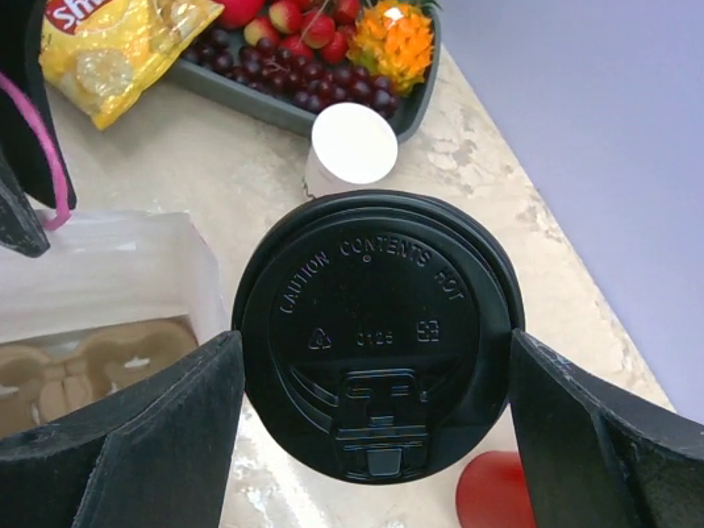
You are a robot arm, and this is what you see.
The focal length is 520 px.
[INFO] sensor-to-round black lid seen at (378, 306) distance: 0.14 m
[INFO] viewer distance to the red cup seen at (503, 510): 0.46 m
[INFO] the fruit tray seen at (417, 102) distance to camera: 0.63 m
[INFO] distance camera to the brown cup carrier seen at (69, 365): 0.48 m
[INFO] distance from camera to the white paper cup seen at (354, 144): 0.52 m
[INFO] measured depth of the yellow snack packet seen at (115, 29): 0.51 m
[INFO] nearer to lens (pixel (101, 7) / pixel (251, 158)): Pixel (101, 7)
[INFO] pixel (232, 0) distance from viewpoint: 0.59 m
